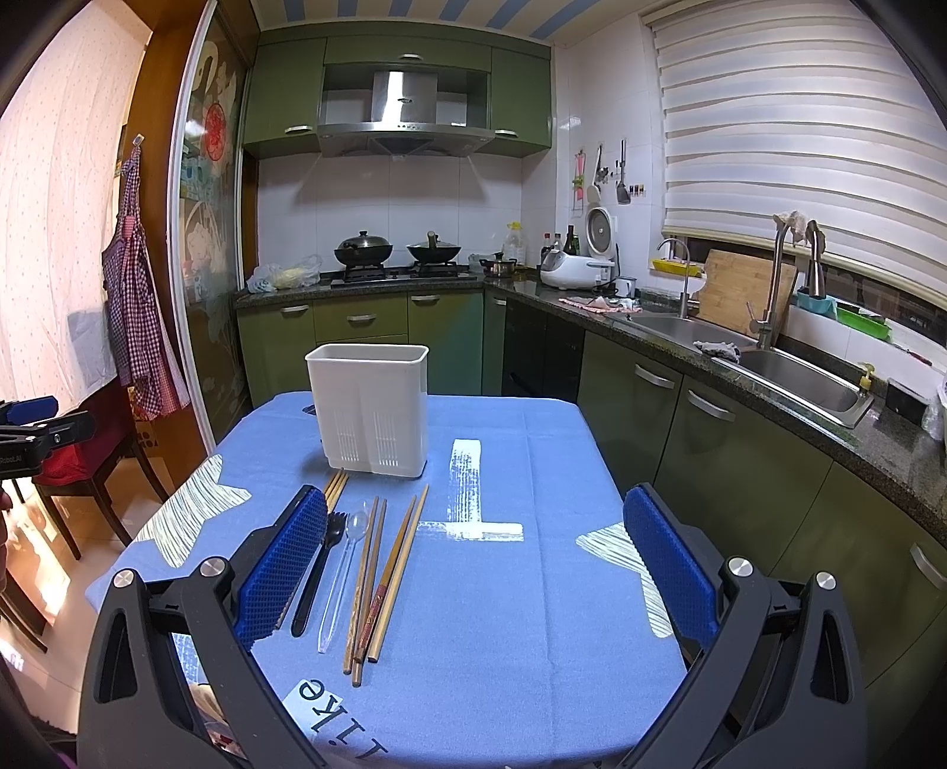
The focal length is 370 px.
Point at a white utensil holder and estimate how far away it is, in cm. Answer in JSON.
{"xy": [372, 407], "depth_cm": 41.6}
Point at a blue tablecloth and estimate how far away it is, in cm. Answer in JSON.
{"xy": [503, 620], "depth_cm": 26.7}
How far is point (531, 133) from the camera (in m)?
1.723
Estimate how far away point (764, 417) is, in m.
0.514
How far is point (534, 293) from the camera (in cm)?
146.3
